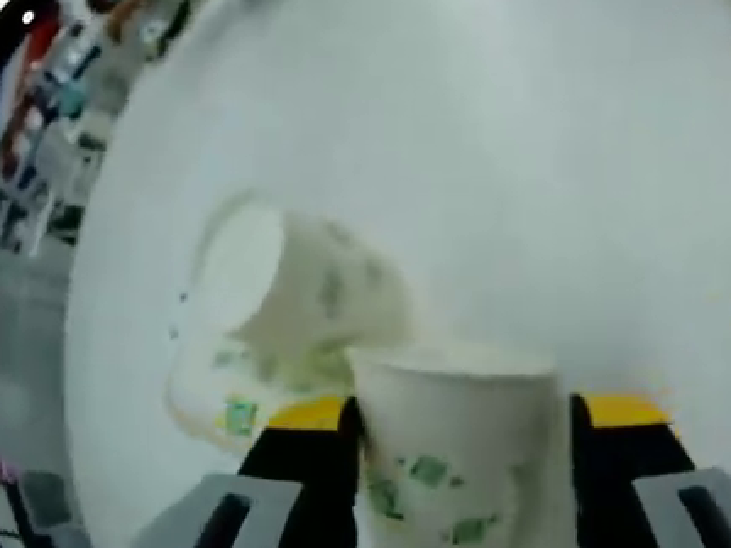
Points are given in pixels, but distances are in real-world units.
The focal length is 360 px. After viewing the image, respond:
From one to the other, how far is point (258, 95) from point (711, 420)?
1.374 feet

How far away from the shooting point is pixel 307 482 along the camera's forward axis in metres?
0.07

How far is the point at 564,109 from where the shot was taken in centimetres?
15.8

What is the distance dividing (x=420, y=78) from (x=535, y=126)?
9.2 cm

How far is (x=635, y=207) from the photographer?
0.13 m

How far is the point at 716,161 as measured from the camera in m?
0.11

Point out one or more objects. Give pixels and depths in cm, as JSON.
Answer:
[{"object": "round white table", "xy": [588, 169], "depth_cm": 14.4}]

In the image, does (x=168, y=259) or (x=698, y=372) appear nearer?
(x=698, y=372)

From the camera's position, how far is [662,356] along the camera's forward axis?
109 mm

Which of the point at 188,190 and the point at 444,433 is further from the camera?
the point at 188,190

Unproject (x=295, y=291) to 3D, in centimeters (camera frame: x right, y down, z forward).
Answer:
(-2.3, 0.6, 11.5)

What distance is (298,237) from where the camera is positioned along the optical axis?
0.12 metres

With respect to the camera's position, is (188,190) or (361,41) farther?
(188,190)

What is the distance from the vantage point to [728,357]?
0.296 ft

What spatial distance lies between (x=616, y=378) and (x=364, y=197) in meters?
0.16

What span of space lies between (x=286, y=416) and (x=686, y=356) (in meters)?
0.15

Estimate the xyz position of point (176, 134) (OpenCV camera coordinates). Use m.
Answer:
(-0.266, -0.174, 0.413)

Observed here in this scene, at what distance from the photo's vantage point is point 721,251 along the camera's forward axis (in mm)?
101
